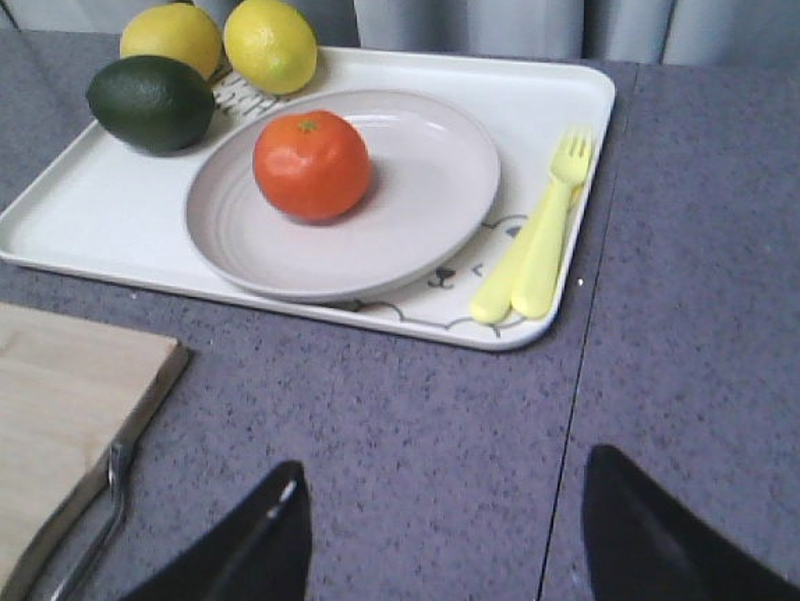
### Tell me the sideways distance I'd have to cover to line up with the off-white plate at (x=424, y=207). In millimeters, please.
16 millimeters left

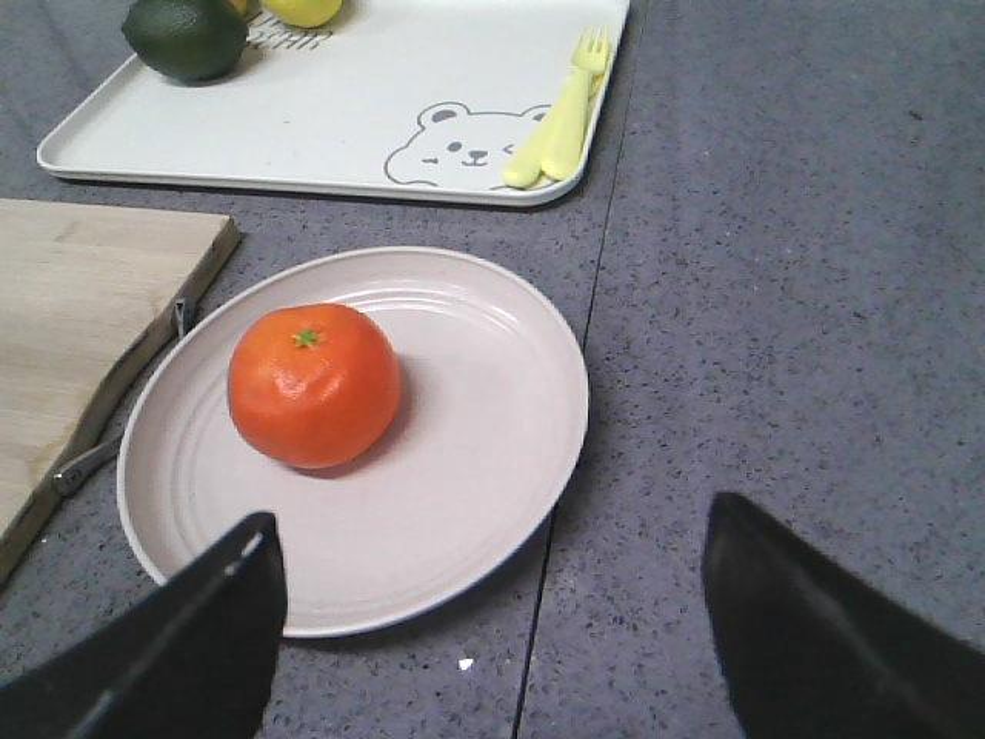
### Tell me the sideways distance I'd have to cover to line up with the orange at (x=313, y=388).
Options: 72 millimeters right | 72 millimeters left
72 millimeters left

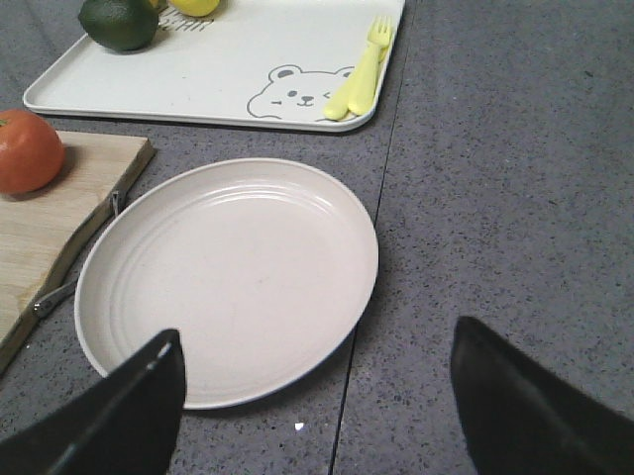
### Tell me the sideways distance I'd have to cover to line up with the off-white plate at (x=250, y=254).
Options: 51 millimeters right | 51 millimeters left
51 millimeters left

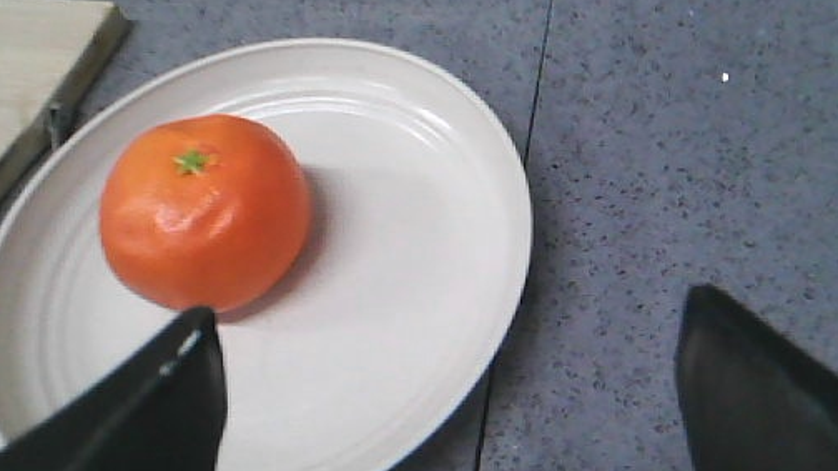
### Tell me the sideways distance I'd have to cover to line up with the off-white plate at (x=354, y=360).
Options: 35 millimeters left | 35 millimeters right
35 millimeters left

